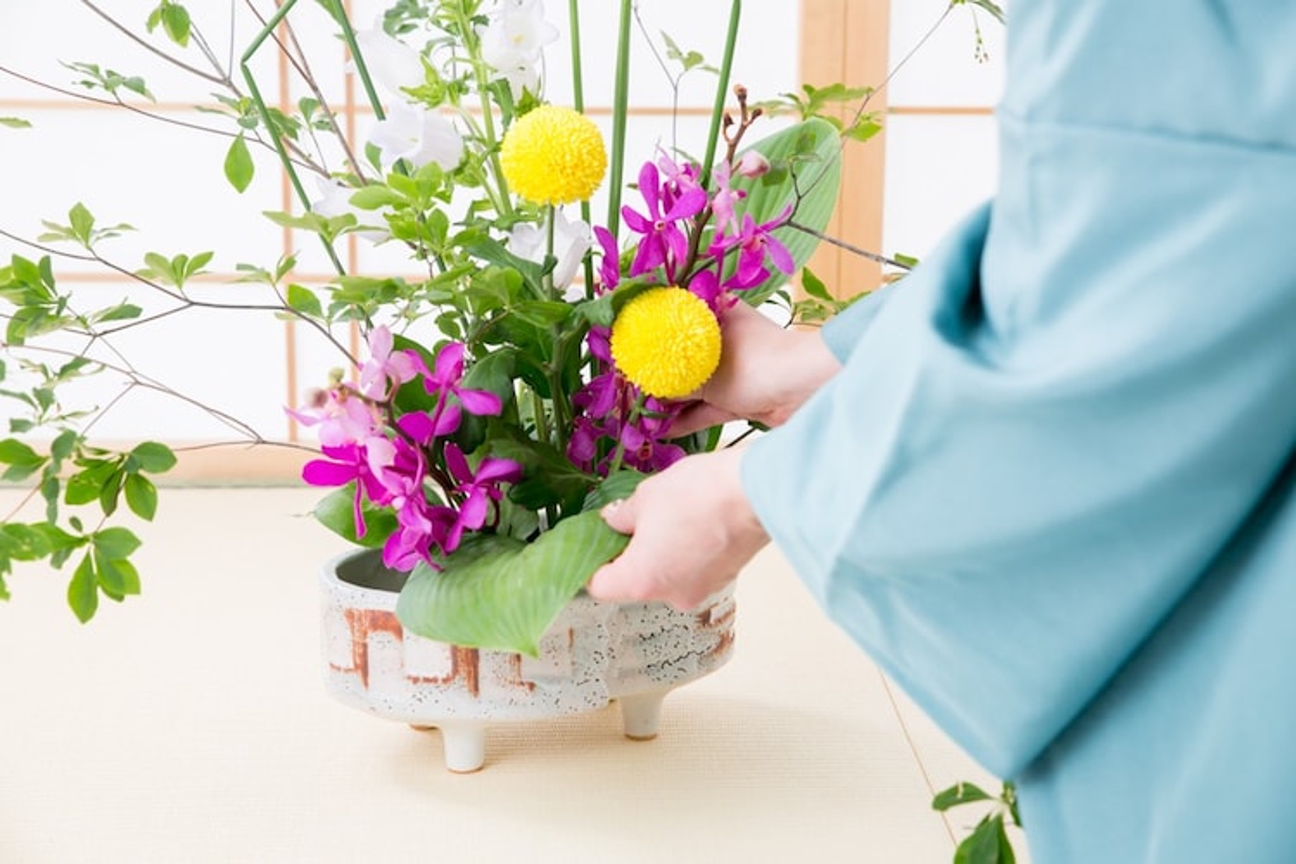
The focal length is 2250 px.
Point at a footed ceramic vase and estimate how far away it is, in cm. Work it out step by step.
Pixel: (503, 678)
Endpoints: (324, 657), (721, 664)
Size in the image = √((721 − 324)² + (664 − 657)²) = 397 px
True size ≈ 26.3 cm
Depth = focal length × true size / size in the image = 2250 × 26.3 / 397 = 149.1 cm
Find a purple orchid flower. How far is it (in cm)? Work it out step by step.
Pixel: (660, 225)
Endpoints: (655, 166), (657, 266)
Size in the image = √((657 − 655)² + (266 − 166)²) = 100 px
True size ≈ 6.1 cm
Depth = focal length × true size / size in the image = 2250 × 6.1 / 100 = 137.2 cm
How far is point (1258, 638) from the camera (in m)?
0.980
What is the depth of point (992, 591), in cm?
102.1
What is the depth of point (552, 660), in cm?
146.4
